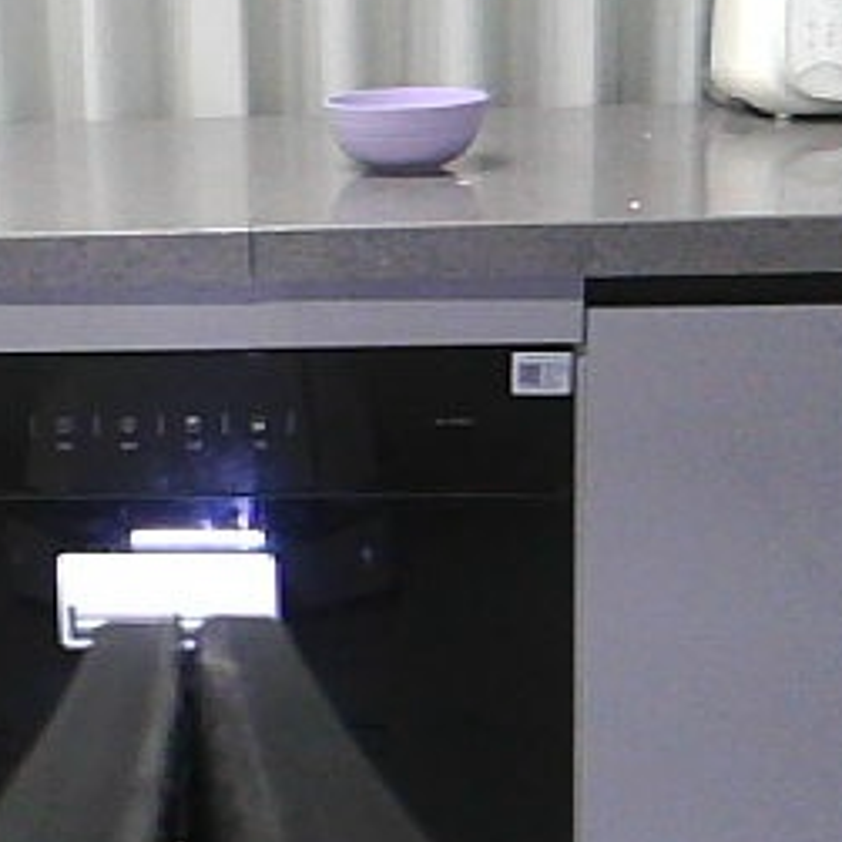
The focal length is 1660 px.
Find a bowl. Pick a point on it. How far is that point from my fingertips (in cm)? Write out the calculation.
Where the fingertips would meet: at (199, 738), depth ≈ 12.0 cm
Bowl: at (400, 125), depth ≈ 130.0 cm
Ahead = object depth − fingertip depth = 130.0 − 12.0 = 118.0 cm
Right of the fingertips ≈ 15.8 cm
Down from the fingertips ≈ -18.4 cm
Total distance = √(ahead² + right² + down²) = √(118.0² + 15.8² + (-18.4)²) = 120.5 cm
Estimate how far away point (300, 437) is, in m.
1.192
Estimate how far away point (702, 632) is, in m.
1.192
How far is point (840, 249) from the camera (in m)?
1.103
